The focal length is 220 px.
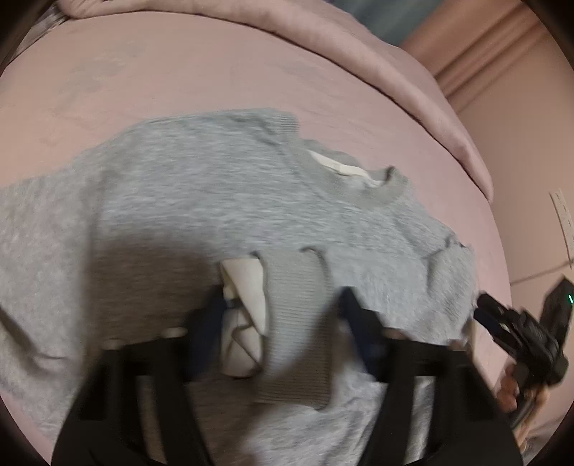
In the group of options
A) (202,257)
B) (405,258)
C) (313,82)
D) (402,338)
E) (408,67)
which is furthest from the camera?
(408,67)

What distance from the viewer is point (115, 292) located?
0.085m

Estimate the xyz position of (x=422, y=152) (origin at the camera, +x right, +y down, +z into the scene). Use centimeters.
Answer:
(26.5, -16.4, 35.8)

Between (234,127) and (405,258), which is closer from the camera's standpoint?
(234,127)

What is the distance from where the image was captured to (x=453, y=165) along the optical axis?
48.5 cm

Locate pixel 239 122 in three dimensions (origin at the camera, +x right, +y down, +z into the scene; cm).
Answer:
(-3.8, -8.7, 15.2)

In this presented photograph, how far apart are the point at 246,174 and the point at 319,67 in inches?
12.06

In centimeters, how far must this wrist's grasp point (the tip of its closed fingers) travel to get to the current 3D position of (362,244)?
7.6

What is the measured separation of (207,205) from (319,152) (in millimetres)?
112

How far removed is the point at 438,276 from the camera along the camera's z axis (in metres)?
0.198

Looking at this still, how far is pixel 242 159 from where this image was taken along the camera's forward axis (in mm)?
152

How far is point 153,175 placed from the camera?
11.8 cm

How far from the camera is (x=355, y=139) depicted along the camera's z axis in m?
0.241

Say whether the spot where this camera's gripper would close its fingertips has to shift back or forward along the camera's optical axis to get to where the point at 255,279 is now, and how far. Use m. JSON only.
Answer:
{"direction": "back", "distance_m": 0.026}

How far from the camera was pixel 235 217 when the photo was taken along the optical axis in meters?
0.132

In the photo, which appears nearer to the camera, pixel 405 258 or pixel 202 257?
pixel 202 257

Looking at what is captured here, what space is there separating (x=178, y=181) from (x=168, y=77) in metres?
0.135

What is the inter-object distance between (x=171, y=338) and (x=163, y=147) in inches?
4.94

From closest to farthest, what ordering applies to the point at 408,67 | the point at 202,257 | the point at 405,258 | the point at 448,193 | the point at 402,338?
the point at 402,338 < the point at 202,257 < the point at 405,258 < the point at 448,193 < the point at 408,67

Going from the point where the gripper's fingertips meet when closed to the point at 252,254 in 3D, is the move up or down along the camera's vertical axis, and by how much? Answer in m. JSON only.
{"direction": "up", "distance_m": 0.024}

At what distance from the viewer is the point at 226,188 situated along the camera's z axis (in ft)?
0.450

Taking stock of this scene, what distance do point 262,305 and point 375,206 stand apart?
14.3cm

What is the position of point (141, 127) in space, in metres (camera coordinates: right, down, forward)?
(-0.110, -0.081, 0.124)

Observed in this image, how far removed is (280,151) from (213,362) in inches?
5.95

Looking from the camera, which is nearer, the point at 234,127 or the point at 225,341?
the point at 225,341

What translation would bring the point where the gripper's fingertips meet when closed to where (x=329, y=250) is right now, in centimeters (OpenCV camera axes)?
(2.8, -2.4, 1.9)

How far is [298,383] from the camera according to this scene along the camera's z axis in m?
0.088
